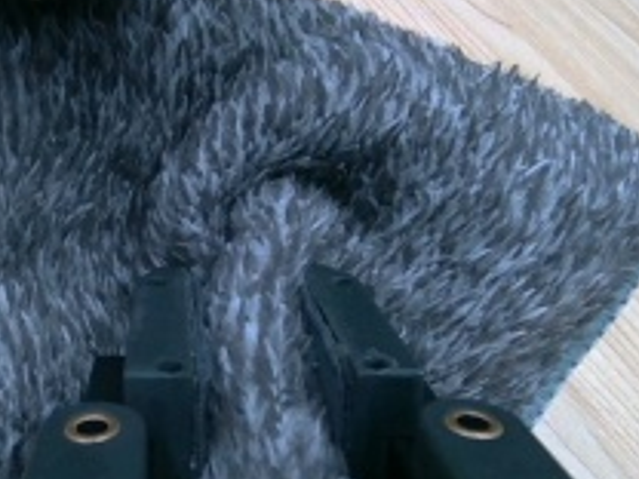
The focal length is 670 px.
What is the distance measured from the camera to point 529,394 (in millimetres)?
112

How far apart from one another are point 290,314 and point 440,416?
0.03m

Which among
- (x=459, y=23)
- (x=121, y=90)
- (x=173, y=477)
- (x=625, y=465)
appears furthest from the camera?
(x=459, y=23)

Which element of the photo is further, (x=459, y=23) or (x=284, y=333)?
(x=459, y=23)

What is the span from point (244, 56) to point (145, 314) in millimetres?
43

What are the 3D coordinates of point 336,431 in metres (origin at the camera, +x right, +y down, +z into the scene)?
(0.002, 0.022, 0.079)

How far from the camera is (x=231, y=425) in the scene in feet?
0.26

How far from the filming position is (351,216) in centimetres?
10.5

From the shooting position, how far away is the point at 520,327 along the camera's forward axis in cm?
10.6

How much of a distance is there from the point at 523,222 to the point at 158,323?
0.06 meters

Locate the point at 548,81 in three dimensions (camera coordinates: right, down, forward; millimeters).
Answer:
(98, -69, 321)

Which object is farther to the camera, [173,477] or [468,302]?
[468,302]

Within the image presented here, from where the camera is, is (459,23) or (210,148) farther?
(459,23)

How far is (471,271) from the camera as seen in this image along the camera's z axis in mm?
104

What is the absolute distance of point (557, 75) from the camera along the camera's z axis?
0.32 meters

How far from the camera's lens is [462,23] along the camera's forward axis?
335mm

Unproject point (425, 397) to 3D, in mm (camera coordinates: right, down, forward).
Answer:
(12, 18, 79)

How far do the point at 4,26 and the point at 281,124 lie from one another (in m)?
0.04

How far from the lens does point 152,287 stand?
8.9 cm

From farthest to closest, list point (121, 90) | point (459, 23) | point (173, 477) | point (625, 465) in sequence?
point (459, 23)
point (625, 465)
point (121, 90)
point (173, 477)

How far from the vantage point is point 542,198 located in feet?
0.34
